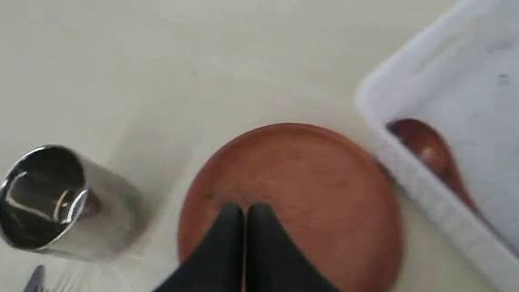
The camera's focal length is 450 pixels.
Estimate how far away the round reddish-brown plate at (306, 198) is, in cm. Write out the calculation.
Physical size ≈ 14.9 cm
Opposite edges: (193, 179), (402, 233)
Size in the image = √((402 - 193)² + (233 - 179)²) = 216 px
Depth = focal length × physical size / size in the image = 450 × 14.9 / 216 = 31.0 cm
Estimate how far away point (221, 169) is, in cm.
33.2
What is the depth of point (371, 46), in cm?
34.5
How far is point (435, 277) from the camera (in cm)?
28.0
